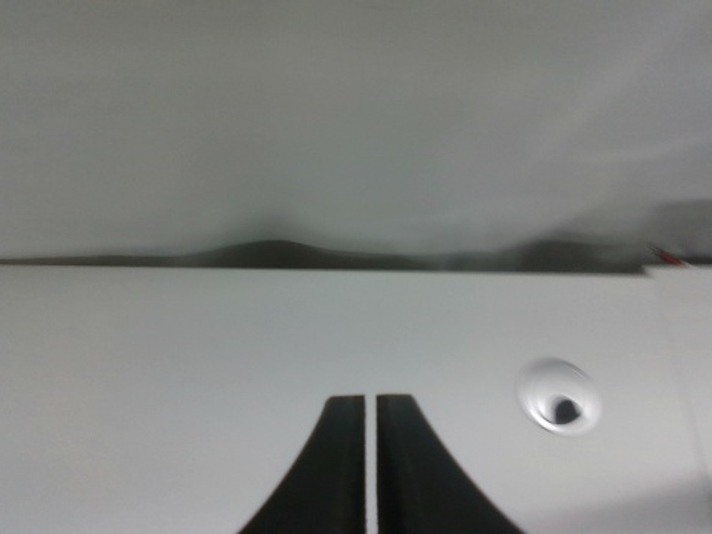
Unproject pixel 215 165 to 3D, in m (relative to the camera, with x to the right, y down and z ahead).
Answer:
(-0.084, -0.061, 0.400)

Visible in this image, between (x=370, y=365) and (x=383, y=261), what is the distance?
10.9 cm

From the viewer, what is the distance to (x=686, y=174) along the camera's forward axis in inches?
20.05

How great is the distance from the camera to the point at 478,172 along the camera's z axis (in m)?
0.460

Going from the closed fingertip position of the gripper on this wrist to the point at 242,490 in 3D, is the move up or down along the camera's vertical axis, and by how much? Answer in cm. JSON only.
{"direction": "down", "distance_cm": 11.1}

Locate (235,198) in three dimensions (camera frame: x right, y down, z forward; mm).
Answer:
(-80, -45, 439)

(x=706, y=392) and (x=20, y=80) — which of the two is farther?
(x=706, y=392)

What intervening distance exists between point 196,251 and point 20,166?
15.4 cm

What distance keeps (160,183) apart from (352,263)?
196mm

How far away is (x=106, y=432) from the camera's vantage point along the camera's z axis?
1.411ft

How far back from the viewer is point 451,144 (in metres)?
0.422

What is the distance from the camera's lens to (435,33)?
0.328 m

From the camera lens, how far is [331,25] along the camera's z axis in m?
0.311

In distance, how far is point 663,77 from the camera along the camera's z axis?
1.290 ft

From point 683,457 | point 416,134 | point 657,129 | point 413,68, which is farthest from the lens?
point 683,457

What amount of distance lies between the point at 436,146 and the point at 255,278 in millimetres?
171

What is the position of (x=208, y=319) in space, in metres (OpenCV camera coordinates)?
(-0.106, 0.038, 0.478)

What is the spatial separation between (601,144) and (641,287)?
0.169 m

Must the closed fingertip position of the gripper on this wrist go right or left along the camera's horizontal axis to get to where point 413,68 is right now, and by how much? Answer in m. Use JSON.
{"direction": "right", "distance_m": 0.025}

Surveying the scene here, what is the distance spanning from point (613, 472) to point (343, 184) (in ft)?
0.922

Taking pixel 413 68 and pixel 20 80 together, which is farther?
pixel 413 68

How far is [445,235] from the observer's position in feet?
1.770

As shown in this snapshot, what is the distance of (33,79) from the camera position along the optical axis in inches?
12.03

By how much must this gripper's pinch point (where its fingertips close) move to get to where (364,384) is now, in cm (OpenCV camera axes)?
(0.2, 5.2, 35.9)

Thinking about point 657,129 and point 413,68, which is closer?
point 413,68

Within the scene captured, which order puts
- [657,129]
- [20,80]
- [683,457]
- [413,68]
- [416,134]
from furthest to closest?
1. [683,457]
2. [657,129]
3. [416,134]
4. [413,68]
5. [20,80]

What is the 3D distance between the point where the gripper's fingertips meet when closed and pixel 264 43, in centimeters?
24.2
